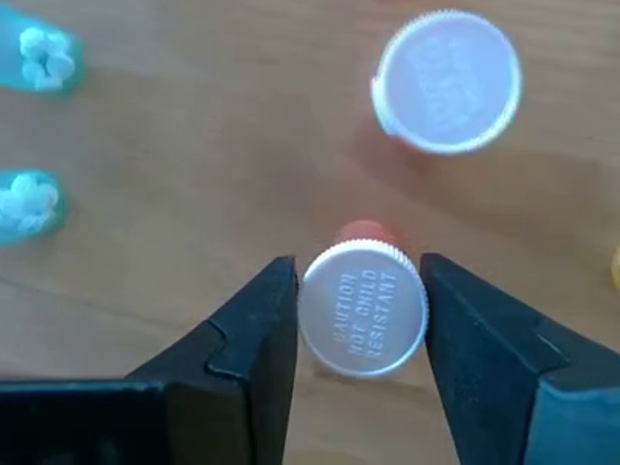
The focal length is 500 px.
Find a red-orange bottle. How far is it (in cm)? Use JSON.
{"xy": [365, 315], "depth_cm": 9.6}
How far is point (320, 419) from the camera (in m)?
0.315
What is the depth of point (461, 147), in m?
0.092
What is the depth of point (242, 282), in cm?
16.2
